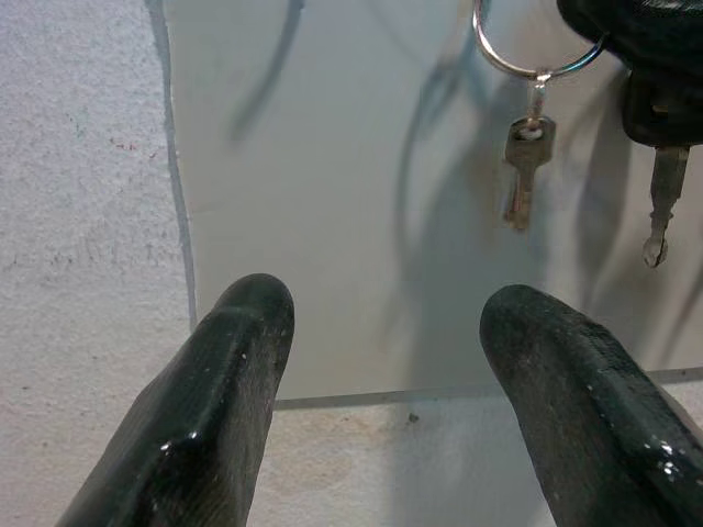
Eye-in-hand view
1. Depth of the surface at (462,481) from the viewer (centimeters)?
The surface at (462,481) sits about 23.9 cm away.
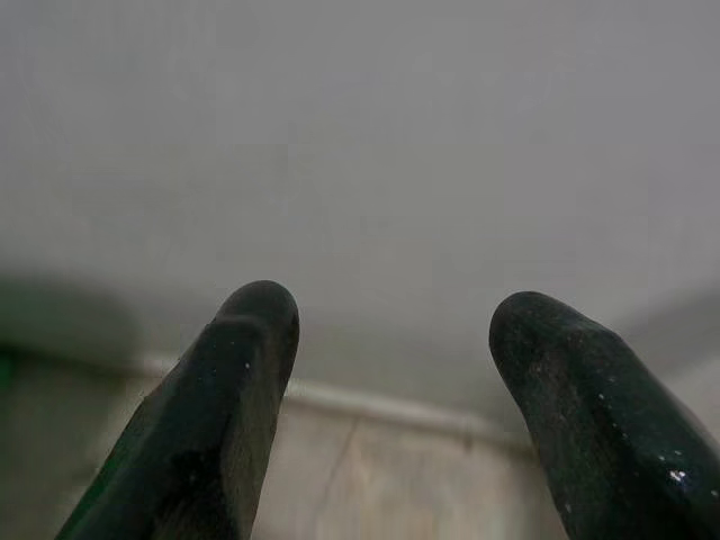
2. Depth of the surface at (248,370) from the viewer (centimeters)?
The surface at (248,370) sits about 6.6 cm away.
